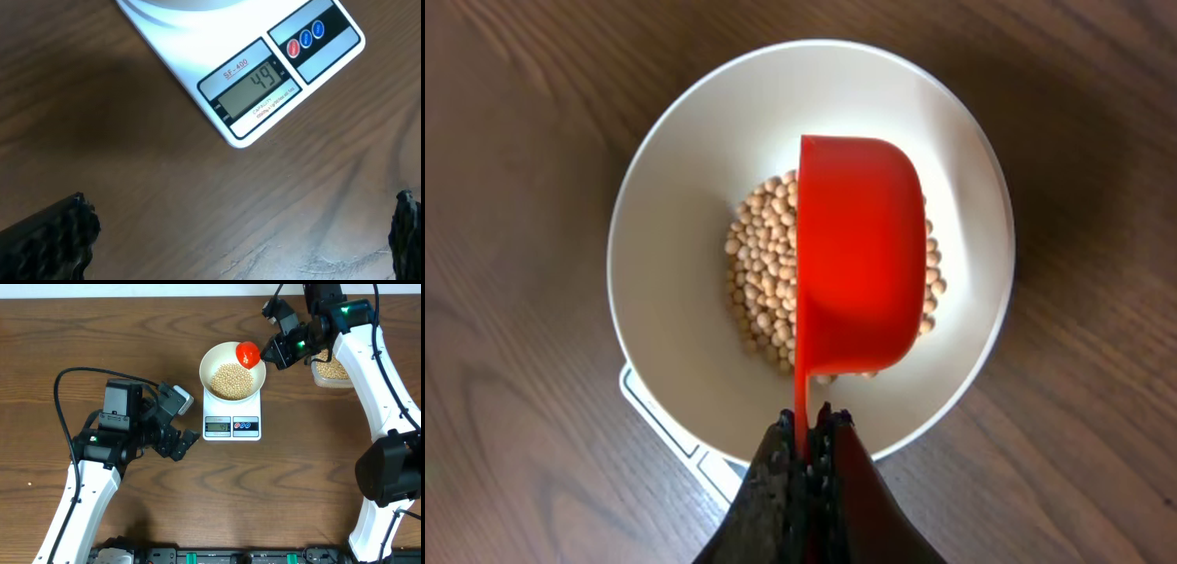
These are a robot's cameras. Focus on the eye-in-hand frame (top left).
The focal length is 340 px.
Prompt: how far sideways is the scale at x=326, y=50 from the tool tip
Response: 6.9 cm right, more or less.

Prompt: Distance of the scale at x=326, y=50 from the lens?
Response: It's about 28.7 cm away.

